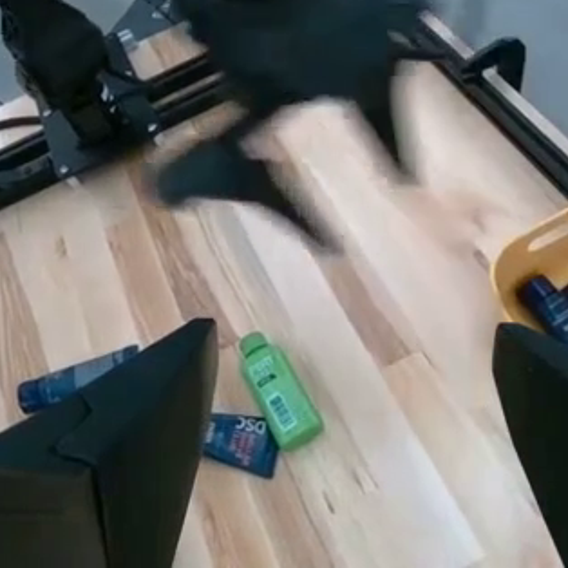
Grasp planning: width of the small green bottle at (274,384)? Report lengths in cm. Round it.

3 cm

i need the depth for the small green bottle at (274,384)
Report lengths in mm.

464 mm

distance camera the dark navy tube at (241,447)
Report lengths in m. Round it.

0.45 m

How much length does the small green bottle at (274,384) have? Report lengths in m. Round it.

0.10 m

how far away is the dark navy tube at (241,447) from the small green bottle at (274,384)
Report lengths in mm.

54 mm

